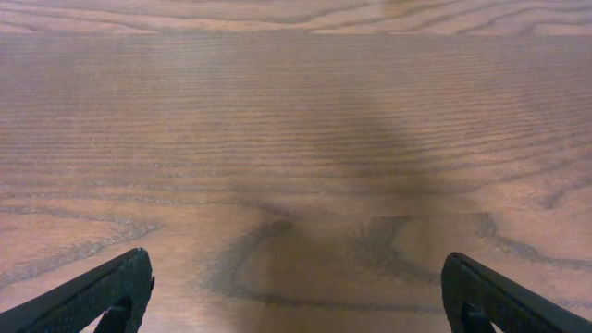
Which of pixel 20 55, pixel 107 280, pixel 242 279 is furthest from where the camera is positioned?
pixel 20 55

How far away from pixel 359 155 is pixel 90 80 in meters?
0.220

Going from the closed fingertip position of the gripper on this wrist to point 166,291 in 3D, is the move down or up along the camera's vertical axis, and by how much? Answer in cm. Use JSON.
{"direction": "down", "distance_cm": 3.7}

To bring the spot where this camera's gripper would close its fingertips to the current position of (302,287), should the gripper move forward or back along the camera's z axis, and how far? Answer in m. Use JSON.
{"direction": "forward", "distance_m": 0.079}

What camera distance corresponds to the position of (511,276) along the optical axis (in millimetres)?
181

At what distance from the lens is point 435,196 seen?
0.205 meters

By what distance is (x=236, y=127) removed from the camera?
0.735 ft

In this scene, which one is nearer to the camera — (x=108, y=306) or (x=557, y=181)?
(x=108, y=306)

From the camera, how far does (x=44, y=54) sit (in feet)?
0.818

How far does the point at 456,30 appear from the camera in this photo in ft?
0.954

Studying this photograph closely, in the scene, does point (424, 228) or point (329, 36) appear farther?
point (329, 36)

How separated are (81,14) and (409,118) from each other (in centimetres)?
30.8

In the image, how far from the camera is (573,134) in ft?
0.773

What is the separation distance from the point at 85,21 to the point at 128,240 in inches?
8.56

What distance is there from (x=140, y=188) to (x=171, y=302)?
7.7cm

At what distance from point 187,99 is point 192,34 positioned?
7.5cm

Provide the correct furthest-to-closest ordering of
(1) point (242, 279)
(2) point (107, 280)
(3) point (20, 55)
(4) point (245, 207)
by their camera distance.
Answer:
(3) point (20, 55) > (4) point (245, 207) > (1) point (242, 279) > (2) point (107, 280)

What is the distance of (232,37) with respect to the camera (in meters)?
0.270

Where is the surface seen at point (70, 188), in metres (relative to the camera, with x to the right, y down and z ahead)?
(-0.146, 0.015, 0.195)

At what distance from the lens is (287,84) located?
0.807 ft

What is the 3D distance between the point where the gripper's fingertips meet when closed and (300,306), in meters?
0.087

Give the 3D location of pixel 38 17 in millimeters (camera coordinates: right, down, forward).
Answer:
(-231, -134, 270)

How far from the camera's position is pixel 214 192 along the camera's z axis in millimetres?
198

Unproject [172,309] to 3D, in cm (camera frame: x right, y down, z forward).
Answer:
(-6.7, 8.0, 16.5)

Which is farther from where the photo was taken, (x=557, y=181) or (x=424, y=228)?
(x=557, y=181)

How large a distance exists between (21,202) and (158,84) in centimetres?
12.1

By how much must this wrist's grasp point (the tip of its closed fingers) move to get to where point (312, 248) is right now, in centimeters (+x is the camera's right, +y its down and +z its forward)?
(1.2, 1.6, 9.0)
